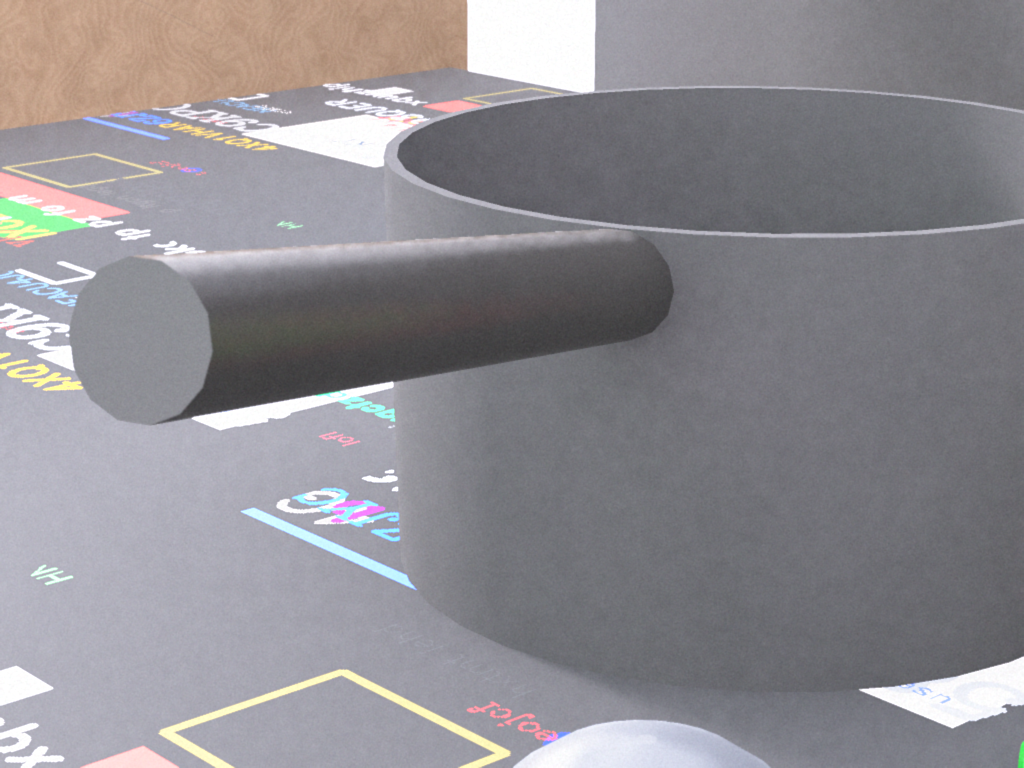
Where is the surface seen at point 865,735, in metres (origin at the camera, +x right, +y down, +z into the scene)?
(0.069, 0.068, 0.455)

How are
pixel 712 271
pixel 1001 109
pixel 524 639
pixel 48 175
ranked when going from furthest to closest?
1. pixel 48 175
2. pixel 1001 109
3. pixel 524 639
4. pixel 712 271

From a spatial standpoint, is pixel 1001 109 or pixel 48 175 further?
pixel 48 175

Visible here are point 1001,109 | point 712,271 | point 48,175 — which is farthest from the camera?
point 48,175

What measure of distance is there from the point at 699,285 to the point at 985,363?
0.06 meters

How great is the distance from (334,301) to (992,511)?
0.19m

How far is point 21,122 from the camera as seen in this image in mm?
1062

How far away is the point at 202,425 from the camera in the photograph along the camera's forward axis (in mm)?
642

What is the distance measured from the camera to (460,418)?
0.49 meters

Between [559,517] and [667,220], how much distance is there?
15.4cm

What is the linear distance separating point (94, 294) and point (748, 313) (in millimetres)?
176

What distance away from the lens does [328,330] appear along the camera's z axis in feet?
1.07

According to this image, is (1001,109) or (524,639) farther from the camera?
(1001,109)

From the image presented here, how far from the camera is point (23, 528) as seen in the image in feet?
1.85

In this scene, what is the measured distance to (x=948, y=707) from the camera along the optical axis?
46.8 centimetres

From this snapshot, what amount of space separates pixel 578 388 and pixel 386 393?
0.689 ft

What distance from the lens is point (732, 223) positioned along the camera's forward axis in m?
0.61

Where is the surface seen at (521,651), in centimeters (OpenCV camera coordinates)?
(0.2, 5.6, 49.4)

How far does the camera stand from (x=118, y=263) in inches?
11.92

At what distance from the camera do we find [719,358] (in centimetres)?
45.4

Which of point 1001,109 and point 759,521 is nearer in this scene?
point 759,521

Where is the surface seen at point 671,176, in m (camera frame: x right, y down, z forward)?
(0.041, -0.054, 0.609)

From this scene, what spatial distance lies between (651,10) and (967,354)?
84.0 cm
